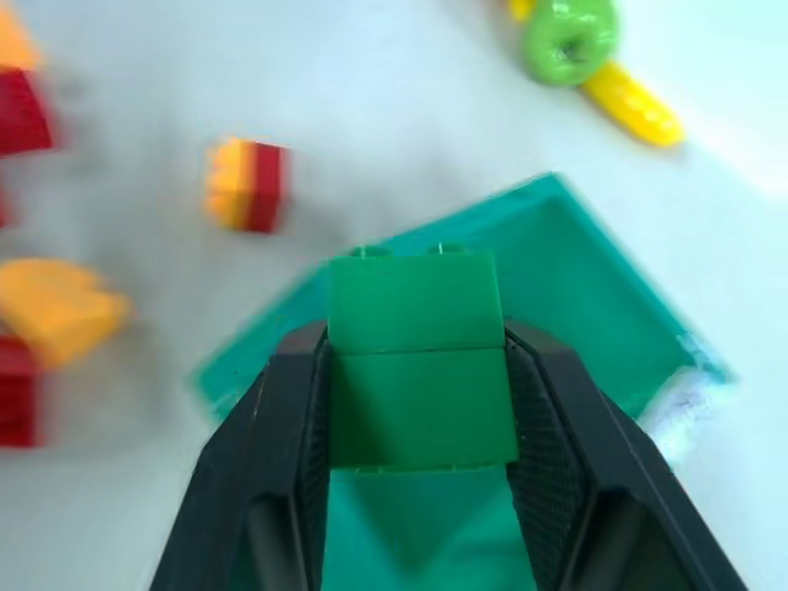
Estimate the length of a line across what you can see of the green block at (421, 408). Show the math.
Real size: about 1.9 cm
Endpoints: (419, 352), (424, 469)
Apparent size = sqrt((424 - 419)^2 + (469 - 352)^2) = 117 px
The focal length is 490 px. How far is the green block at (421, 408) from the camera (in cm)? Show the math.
Depth = focal length * real size / apparent size = 490 * 1.9 / 117 = 8.0 cm
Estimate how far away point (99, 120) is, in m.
0.225
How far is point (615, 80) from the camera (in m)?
0.340
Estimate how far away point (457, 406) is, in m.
0.082
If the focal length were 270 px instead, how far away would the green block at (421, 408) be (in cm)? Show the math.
Depth = focal length * real size / apparent size = 270 * 1.9 / 117 = 4.4 cm
